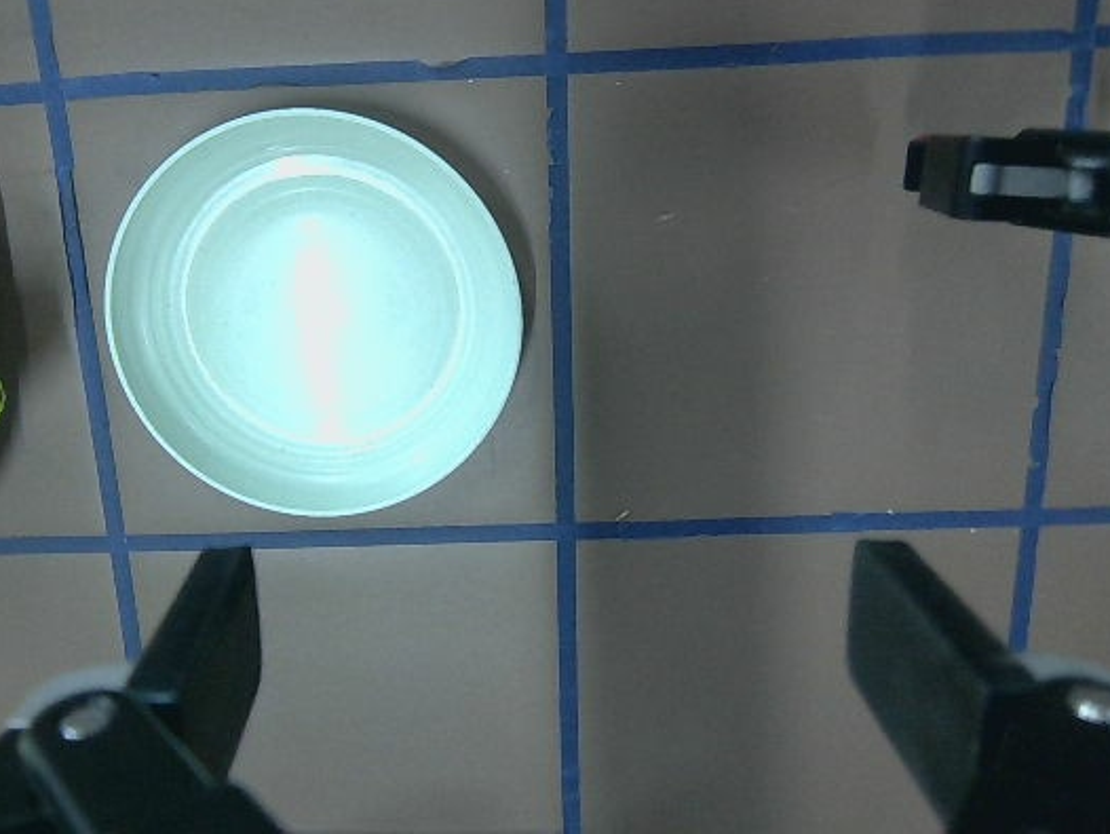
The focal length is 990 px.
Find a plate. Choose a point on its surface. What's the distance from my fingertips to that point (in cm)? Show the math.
Where the fingertips would meet: pixel (552, 564), depth ≈ 15.9 cm
Plate: pixel (317, 294), depth ≈ 47.9 cm
Forward = object depth - fingertip depth = 47.9 - 15.9 = 32.0 cm
Right of the fingertips ≈ -9.1 cm
Down from the fingertips ≈ -5.3 cm
Total distance = √(forward² + right² + down²) = √(32.0² + (-9.1)² + (-5.3)²) = 33.7 cm
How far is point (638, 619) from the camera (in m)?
0.528
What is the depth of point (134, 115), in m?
0.468
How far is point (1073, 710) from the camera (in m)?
0.098
